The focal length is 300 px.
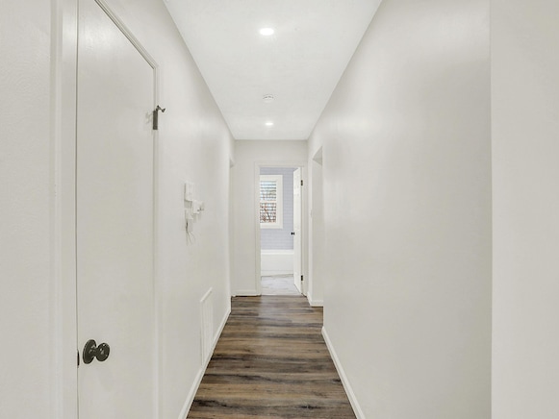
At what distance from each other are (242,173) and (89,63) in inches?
152

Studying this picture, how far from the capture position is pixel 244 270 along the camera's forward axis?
4.81m

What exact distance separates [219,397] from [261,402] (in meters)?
0.30

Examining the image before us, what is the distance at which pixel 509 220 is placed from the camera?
31.9 inches

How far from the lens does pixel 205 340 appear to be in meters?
2.50

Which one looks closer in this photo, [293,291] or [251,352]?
[251,352]

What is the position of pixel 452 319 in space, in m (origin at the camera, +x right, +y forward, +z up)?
(0.54, 0.98, -0.35)

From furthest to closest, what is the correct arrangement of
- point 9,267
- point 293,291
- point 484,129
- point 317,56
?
point 293,291 > point 317,56 > point 484,129 > point 9,267

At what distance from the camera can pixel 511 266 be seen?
81 centimetres

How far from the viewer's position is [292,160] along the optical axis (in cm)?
484

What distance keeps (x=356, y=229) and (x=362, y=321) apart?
1.91 ft

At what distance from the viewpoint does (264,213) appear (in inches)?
282

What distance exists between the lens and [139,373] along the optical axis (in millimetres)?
1267

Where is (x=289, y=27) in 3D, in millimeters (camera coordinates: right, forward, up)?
(56, 1855, 1108)

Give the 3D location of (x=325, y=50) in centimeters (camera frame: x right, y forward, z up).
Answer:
(32, 214, 111)

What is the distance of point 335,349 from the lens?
2.74 meters

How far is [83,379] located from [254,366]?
1.97 metres

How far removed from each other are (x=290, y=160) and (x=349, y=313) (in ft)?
10.00

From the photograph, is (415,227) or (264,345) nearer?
(415,227)

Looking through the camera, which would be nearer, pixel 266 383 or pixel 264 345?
pixel 266 383

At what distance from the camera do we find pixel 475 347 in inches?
34.2

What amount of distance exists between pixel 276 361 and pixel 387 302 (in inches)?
62.6

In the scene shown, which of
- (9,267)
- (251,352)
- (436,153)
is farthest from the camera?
(251,352)
